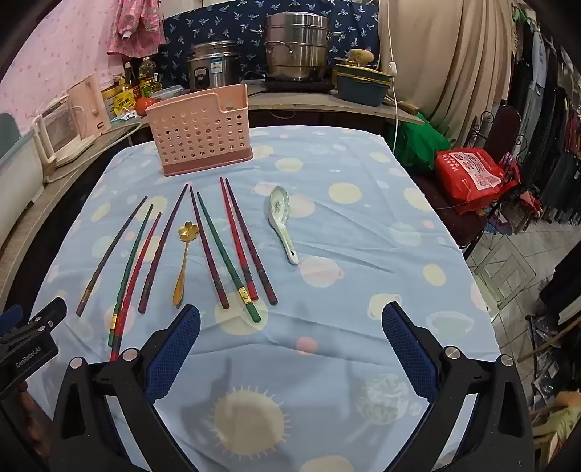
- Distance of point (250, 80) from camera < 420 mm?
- No
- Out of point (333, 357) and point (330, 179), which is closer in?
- Point (333, 357)
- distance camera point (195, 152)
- 367 mm
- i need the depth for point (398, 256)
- 257 mm
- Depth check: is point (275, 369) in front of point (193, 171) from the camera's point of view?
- Yes
